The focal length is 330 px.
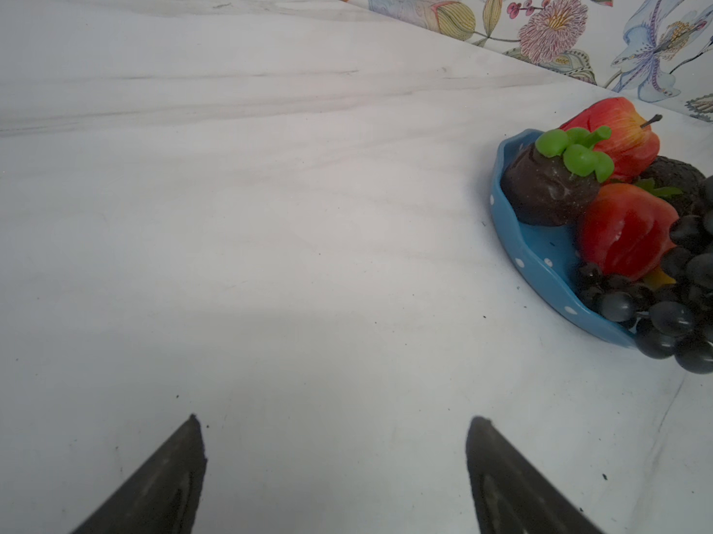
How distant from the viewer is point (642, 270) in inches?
9.00

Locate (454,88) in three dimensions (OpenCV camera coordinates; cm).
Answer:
(10.4, -18.0, 35.0)

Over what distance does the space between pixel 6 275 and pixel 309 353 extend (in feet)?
0.464

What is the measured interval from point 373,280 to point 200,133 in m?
0.146

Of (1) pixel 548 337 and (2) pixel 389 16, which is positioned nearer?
(1) pixel 548 337

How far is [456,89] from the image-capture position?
35.0 centimetres

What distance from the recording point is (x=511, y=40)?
0.464 m

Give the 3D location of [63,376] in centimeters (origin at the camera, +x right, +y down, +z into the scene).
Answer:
(-12.1, 4.2, 13.0)

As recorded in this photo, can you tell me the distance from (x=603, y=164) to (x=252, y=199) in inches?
9.03

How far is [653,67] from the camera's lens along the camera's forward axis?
52.5 cm

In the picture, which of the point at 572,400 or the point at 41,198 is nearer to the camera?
the point at 41,198

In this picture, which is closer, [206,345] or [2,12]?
[206,345]

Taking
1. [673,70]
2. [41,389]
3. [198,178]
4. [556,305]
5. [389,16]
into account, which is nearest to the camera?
[41,389]

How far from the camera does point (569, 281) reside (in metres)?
0.247

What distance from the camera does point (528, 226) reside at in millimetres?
257

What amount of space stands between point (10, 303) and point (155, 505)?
5.06 inches

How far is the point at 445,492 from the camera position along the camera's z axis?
0.534 feet

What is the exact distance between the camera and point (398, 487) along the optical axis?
0.157 meters

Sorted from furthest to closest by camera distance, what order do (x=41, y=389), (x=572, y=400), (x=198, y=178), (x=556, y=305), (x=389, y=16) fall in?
(x=389, y=16) > (x=556, y=305) > (x=572, y=400) > (x=198, y=178) > (x=41, y=389)

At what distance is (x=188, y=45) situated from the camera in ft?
0.796

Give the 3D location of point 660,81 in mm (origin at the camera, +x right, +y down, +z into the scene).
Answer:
(488, -282, 546)

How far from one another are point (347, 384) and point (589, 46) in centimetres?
58.7

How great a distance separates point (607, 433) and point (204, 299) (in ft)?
0.806
